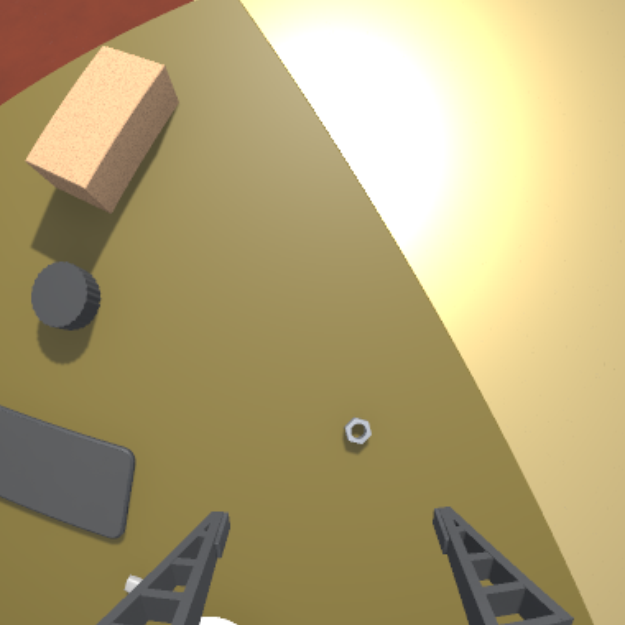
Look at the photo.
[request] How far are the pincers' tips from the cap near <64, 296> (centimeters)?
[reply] 24.0 cm.
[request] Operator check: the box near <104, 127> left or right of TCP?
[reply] Left.
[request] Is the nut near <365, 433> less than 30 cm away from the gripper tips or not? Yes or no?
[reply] Yes.
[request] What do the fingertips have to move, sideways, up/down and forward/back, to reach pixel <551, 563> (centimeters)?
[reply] Right by 18.0 cm / down by 15.6 cm / forward by 12.9 cm.
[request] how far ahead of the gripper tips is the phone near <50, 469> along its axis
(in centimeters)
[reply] 12.2 cm.
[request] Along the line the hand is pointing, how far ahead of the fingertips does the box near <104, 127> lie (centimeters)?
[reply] 15.7 cm.
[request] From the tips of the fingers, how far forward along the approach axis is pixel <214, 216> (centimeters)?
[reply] 19.7 cm.
